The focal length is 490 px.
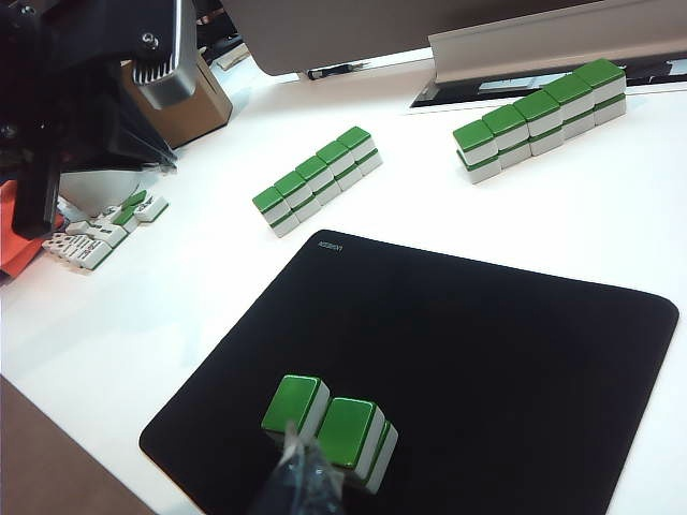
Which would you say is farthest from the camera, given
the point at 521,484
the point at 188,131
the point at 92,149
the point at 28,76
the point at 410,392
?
the point at 188,131

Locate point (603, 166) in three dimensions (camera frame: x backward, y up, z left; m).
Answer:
(-0.451, 0.082, -0.233)

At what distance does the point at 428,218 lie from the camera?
0.506 m

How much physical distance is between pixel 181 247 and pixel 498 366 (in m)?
0.488

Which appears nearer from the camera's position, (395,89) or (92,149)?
(92,149)

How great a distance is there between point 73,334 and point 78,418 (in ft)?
0.549

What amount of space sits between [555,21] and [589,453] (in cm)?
51.5

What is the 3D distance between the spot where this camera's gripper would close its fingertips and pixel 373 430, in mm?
235

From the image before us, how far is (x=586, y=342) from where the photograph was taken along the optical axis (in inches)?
13.22

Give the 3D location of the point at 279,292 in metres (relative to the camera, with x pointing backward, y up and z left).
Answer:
(-0.517, -0.039, 0.074)

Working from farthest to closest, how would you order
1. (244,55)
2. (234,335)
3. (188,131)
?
(244,55) → (188,131) → (234,335)

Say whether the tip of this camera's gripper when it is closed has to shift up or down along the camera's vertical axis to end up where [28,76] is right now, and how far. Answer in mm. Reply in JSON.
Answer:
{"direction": "up", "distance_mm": 126}

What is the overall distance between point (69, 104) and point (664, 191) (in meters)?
0.431

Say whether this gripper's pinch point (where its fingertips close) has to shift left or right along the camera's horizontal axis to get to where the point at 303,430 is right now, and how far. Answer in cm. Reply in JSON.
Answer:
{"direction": "left", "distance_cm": 2.2}

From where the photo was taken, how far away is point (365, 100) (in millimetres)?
778

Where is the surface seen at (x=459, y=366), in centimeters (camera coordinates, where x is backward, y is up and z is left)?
(-36.4, -8.2, -8.2)

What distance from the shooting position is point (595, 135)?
486mm

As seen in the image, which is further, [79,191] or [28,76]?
[79,191]

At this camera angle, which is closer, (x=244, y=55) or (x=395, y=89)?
(x=395, y=89)

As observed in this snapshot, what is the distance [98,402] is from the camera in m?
0.521

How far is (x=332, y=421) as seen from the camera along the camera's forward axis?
0.326m

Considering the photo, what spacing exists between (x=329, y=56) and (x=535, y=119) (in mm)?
495

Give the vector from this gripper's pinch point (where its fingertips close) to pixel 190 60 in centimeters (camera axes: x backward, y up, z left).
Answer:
(-13.8, 13.0, 6.7)

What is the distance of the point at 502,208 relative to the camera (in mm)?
470

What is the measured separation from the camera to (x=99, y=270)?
74.8 cm

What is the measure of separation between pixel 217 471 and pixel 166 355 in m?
0.178

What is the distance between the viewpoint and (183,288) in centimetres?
61.1
